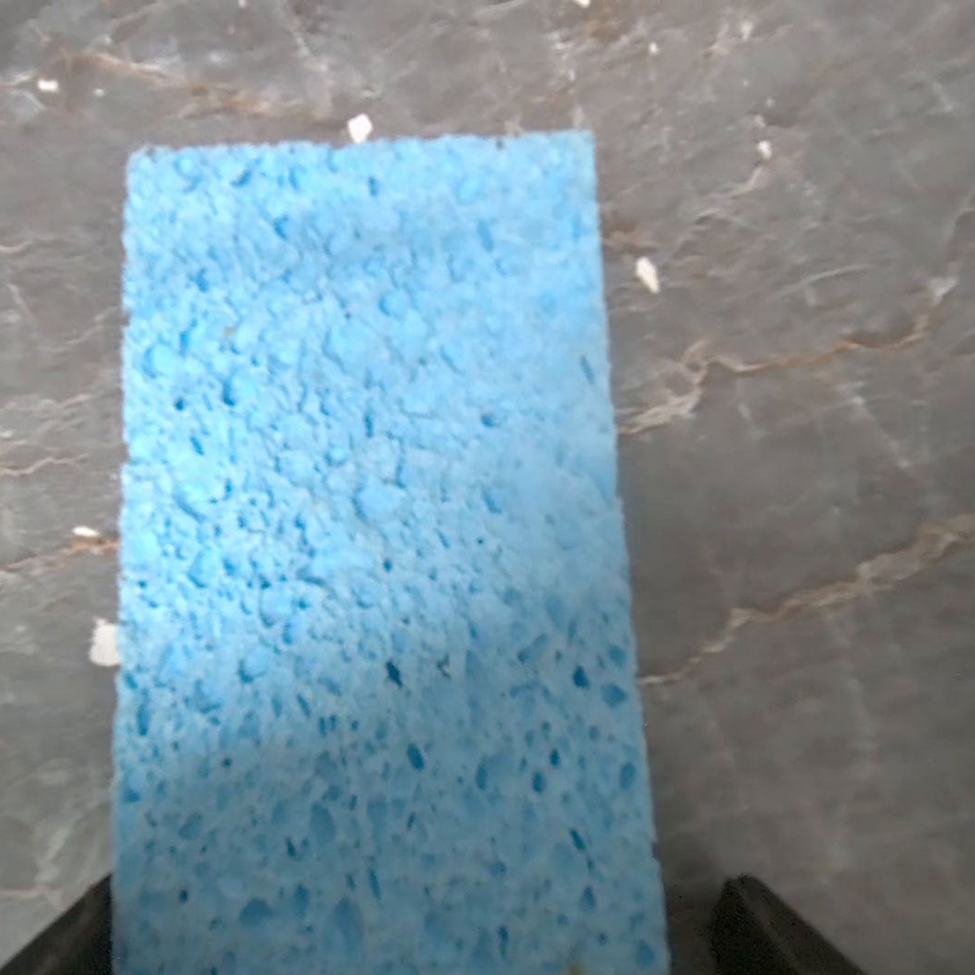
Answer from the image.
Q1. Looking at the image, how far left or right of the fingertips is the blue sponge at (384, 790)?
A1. left: 8 millimeters

